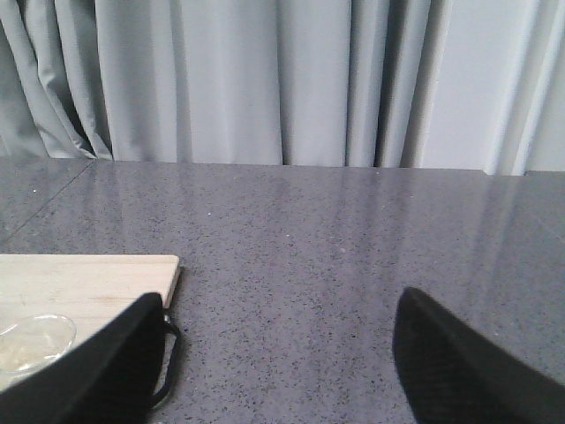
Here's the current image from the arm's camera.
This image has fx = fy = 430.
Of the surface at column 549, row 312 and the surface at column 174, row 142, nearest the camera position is the surface at column 549, row 312.
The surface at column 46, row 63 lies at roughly 658 mm from the camera.
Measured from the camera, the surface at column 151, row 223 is 553 mm away.
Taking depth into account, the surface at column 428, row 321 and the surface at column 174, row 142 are 713 mm apart.
